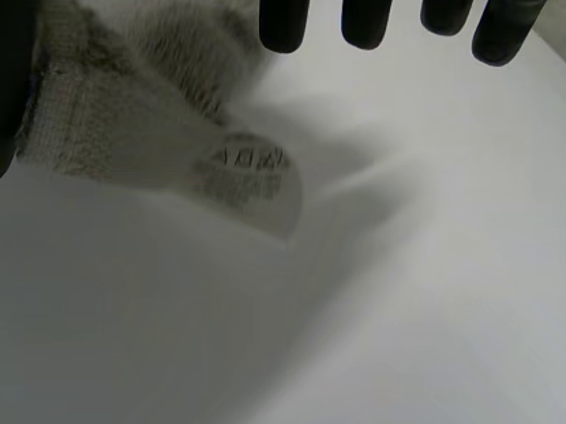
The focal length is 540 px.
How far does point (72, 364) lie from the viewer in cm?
22.3

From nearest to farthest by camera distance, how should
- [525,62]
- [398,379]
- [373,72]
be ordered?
[398,379]
[373,72]
[525,62]

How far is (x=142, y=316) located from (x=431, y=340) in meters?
0.16

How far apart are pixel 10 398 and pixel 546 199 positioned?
36.7 cm

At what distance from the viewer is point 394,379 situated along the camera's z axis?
0.28 metres

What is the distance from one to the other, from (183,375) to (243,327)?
0.04 meters

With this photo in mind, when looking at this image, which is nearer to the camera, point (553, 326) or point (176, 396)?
point (176, 396)

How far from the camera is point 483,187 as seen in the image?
1.234 ft

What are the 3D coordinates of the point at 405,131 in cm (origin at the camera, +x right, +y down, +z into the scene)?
(8.5, -5.6, 37.2)

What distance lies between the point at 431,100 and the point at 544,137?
123mm

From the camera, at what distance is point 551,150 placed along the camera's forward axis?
17.47 inches

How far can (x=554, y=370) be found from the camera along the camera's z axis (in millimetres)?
325

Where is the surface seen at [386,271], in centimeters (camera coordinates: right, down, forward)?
(5.9, 3.4, 30.8)

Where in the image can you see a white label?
[254,168]

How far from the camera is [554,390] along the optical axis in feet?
1.05

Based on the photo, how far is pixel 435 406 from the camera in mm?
281

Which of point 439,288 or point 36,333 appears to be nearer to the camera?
point 36,333

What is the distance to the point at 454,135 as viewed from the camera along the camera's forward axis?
1.287ft
